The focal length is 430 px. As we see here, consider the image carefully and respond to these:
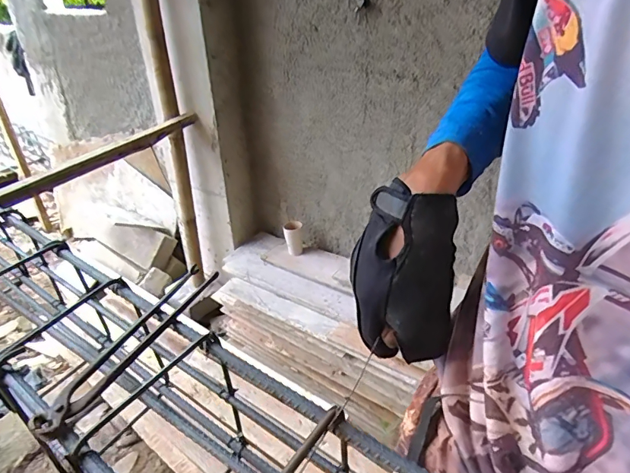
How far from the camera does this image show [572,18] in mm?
229

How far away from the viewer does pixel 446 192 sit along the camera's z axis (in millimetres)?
354

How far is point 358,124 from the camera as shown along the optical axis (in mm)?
1444

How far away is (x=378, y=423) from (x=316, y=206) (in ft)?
2.622

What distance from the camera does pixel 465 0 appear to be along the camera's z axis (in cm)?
112.1

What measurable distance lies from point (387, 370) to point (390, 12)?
102.8 centimetres

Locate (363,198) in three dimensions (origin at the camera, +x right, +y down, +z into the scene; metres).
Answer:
(0.177, -0.142, 1.606)

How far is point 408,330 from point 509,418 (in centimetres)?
9.1

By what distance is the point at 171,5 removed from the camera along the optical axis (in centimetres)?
145.0

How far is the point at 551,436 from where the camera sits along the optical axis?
0.890 ft

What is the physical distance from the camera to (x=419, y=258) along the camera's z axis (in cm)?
34.0

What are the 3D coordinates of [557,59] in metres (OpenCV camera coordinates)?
(0.129, -0.094, 0.237)

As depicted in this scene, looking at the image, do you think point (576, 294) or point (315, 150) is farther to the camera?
point (315, 150)

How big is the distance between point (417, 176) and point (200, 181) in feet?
4.794

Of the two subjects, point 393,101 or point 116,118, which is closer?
point 393,101

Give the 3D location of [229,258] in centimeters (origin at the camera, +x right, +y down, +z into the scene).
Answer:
(-35.1, 8.9, 174.6)

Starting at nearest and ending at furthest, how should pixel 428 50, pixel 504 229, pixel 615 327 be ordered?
pixel 615 327 < pixel 504 229 < pixel 428 50

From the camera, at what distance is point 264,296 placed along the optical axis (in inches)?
62.01

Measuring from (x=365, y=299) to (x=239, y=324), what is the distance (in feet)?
4.747

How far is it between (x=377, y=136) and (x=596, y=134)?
4.070ft

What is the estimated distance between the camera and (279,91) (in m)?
1.555

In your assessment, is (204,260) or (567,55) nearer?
(567,55)

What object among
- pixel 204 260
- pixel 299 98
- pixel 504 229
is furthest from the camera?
pixel 204 260
